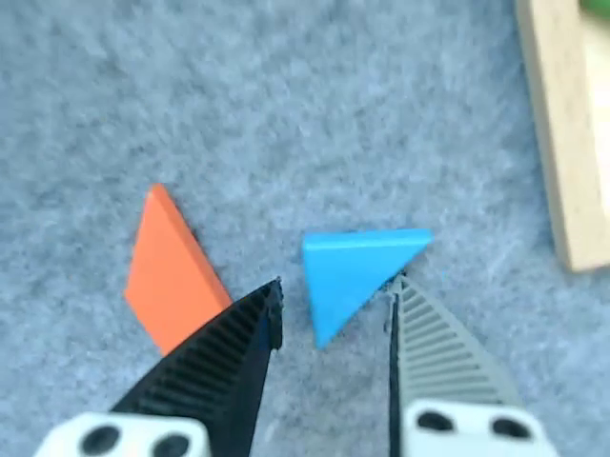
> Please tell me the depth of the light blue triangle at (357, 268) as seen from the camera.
The camera is 115 millimeters from the light blue triangle at (357, 268).
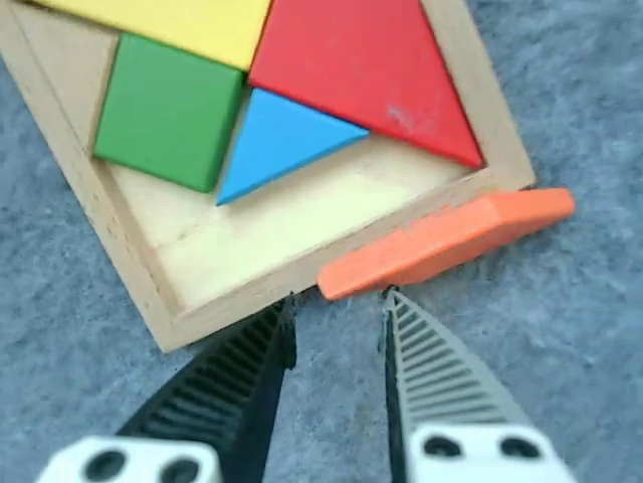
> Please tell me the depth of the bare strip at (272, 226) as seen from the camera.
The camera is 139 millimeters from the bare strip at (272, 226).
